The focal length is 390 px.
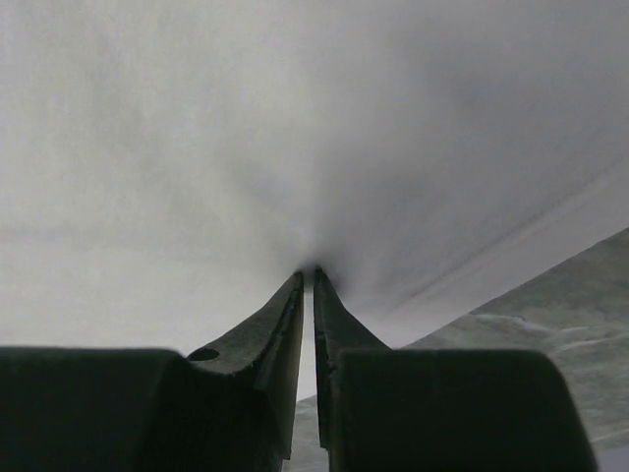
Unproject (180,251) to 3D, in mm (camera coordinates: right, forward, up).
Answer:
(-54, 147, -7)

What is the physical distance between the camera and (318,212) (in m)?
0.13

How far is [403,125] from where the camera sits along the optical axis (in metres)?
0.10

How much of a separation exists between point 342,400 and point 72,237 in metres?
0.15

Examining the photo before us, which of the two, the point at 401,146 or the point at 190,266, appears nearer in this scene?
the point at 401,146

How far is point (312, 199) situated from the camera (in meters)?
0.12

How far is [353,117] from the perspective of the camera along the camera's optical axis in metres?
0.10

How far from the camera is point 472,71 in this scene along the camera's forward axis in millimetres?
94

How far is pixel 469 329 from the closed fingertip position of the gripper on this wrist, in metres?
0.08

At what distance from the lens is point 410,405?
0.102 feet

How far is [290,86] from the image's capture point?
0.323 feet

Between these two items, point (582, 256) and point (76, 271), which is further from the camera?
point (76, 271)

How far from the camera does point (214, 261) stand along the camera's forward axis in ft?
0.49

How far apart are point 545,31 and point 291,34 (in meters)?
0.06

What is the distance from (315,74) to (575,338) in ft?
0.55

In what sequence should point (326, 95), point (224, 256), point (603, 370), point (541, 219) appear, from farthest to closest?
point (603, 370) > point (224, 256) > point (541, 219) > point (326, 95)

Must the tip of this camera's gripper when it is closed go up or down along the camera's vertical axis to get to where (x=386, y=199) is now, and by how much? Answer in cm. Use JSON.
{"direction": "up", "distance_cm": 3.0}

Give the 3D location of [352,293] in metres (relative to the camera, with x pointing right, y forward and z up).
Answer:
(0.012, 0.160, -0.024)

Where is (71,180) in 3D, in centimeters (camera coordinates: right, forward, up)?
(-8.1, 12.4, 1.7)

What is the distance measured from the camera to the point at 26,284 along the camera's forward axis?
0.17 meters

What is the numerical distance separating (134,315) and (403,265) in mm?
127

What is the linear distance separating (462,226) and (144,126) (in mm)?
104

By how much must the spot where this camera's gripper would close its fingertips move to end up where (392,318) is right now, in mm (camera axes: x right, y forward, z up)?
(36, 22, -19)

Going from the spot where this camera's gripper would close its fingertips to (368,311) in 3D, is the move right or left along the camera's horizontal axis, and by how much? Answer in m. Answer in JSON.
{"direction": "right", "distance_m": 0.025}

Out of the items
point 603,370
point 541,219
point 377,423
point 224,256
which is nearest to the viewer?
point 377,423

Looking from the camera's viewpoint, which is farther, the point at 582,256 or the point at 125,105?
the point at 582,256
